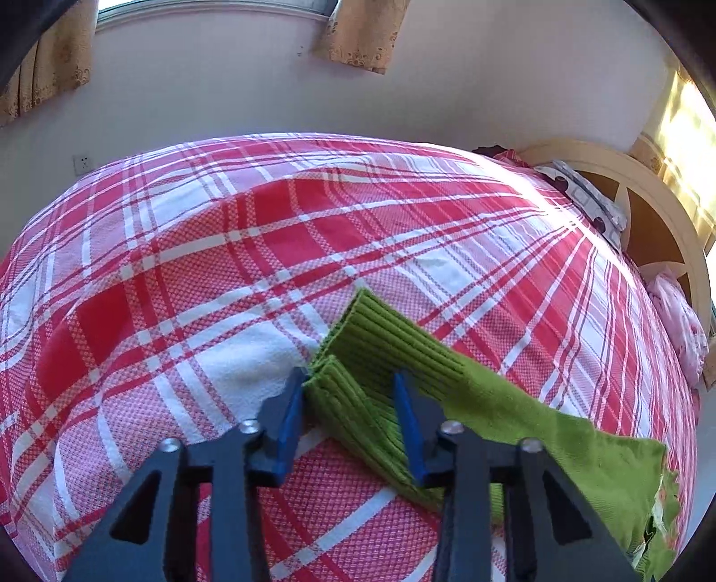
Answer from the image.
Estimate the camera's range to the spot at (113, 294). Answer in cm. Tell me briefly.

Roughly 10.1 cm.

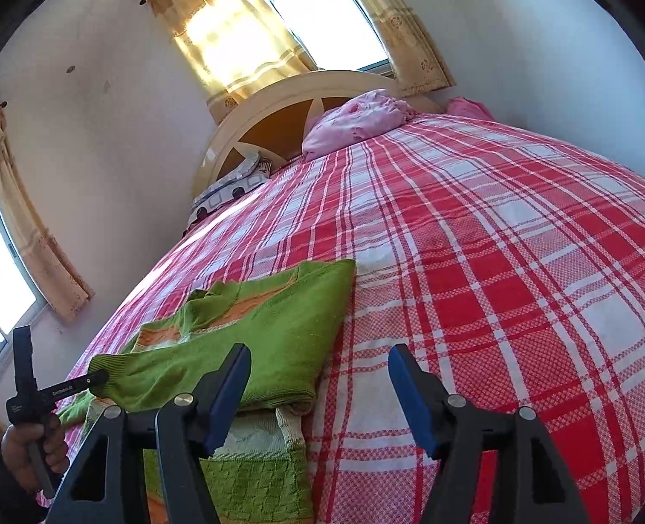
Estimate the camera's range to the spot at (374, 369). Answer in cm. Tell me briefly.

Roughly 15.7 cm.

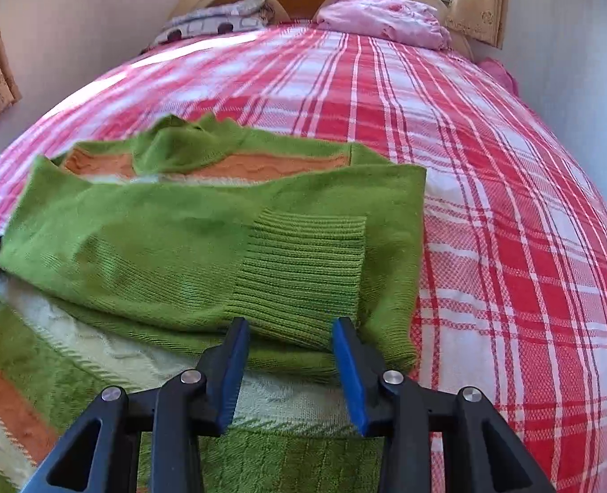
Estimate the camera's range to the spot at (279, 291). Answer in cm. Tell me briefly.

Roughly 12.9 cm.

